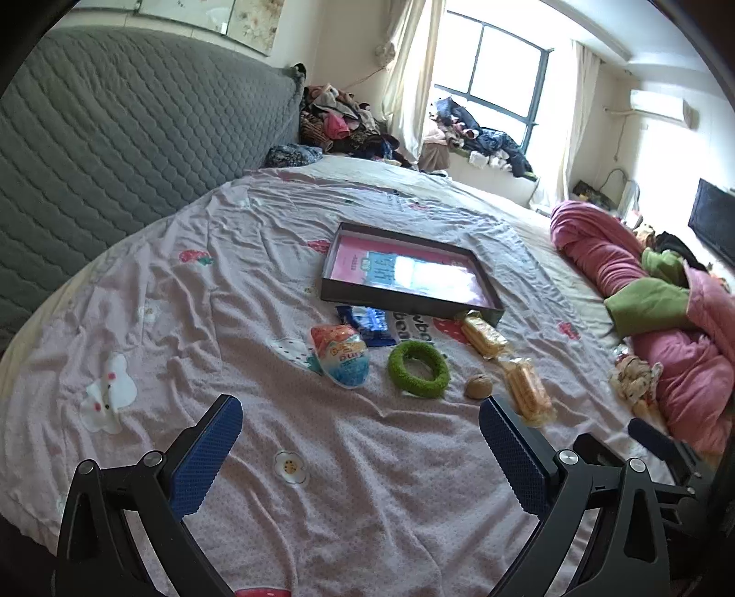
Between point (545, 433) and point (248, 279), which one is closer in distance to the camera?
point (545, 433)

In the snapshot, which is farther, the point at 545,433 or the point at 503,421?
the point at 545,433

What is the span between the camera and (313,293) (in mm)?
431

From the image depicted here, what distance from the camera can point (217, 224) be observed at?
0.544m

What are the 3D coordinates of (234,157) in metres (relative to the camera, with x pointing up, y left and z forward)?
(0.601, 0.492, 0.880)

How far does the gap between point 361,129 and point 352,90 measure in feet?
2.697

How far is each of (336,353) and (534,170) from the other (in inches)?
138.47

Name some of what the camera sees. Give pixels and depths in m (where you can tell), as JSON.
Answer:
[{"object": "walnut", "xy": [478, 386], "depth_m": 0.297}, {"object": "blue packet", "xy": [368, 322], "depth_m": 0.371}, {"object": "green ring", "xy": [418, 368]}, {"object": "egg-shaped toy", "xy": [342, 361], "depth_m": 0.276}, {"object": "dark shallow box", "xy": [478, 306]}]

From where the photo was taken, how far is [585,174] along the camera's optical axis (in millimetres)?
2247

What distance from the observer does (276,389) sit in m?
0.273

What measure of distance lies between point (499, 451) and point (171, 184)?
86.4cm

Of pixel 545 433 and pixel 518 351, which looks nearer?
pixel 545 433

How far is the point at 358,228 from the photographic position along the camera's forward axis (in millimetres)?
590

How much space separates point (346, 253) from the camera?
1.767 feet

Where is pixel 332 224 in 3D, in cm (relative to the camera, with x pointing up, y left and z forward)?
(20.8, 7.0, 63.1)

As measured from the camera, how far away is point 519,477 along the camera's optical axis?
7.0 centimetres

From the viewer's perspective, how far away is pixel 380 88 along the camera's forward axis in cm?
200.7

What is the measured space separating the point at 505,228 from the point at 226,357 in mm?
958
